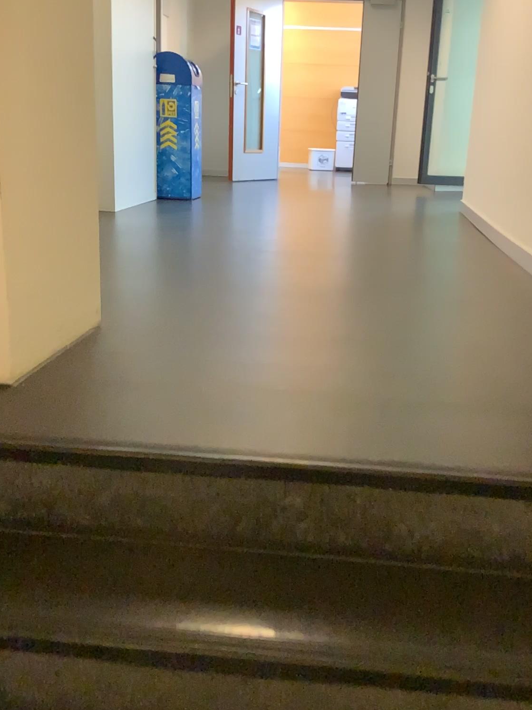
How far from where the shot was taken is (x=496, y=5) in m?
3.79

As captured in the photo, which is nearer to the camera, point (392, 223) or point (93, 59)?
point (93, 59)

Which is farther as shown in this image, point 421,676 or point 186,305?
point 186,305

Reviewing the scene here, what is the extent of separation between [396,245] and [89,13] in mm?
2178

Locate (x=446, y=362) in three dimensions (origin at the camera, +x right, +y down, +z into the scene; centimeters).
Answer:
(45, 2, 188)

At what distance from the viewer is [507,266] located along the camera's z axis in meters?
3.33

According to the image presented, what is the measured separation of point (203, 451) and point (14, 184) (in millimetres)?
713

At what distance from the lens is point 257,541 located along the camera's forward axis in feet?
4.38

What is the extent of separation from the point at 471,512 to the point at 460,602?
15 centimetres

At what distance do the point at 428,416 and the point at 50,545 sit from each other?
0.75 m

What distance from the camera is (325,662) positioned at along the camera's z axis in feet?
3.53

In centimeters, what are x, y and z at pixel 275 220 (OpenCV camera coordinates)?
(6, -82, 459)

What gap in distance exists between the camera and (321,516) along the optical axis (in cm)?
132

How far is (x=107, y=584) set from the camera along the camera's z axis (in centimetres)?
123

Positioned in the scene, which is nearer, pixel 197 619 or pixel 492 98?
pixel 197 619

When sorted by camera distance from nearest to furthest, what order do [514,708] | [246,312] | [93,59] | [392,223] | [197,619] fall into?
[514,708]
[197,619]
[93,59]
[246,312]
[392,223]

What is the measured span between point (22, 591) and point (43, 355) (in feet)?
2.30

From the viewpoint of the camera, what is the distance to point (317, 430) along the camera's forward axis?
4.69 ft

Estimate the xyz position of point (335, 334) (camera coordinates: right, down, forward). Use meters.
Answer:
(0.19, -0.06, 2.11)

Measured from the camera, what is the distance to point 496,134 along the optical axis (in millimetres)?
3777

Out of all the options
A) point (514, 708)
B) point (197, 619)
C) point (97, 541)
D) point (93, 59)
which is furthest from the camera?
point (93, 59)

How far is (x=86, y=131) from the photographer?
1.98 metres

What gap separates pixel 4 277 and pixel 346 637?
1.00 meters
